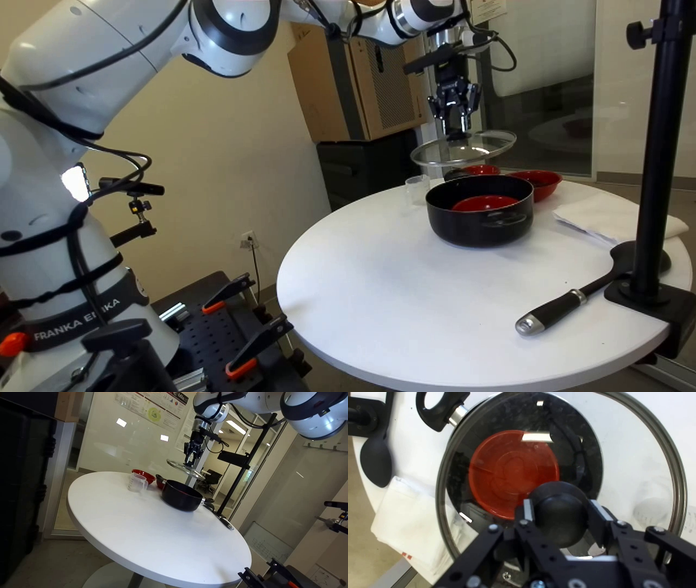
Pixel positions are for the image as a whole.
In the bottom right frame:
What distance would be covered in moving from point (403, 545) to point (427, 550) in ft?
0.18

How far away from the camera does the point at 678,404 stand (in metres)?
0.36

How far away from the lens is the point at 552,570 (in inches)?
3.18

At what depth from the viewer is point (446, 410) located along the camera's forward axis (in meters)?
0.29

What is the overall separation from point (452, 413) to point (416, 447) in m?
0.16

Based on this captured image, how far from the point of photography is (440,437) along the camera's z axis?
402 millimetres

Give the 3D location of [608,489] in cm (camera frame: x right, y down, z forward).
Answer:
(17.6, -0.4, 40.9)

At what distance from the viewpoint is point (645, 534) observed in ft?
0.40

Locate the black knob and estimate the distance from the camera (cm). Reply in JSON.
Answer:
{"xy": [561, 517], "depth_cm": 15.4}

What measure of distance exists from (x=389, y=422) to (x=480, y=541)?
42.1 centimetres

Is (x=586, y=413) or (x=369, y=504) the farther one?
(x=369, y=504)

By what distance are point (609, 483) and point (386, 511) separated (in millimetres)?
468

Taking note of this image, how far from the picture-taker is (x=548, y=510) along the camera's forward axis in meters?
0.15

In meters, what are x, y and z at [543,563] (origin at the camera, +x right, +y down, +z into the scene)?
(0.009, 0.031, 0.086)

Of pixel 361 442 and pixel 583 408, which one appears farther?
pixel 361 442

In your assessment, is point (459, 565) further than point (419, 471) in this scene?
No

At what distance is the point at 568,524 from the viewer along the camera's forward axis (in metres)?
0.15

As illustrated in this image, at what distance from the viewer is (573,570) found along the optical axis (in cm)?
7.9
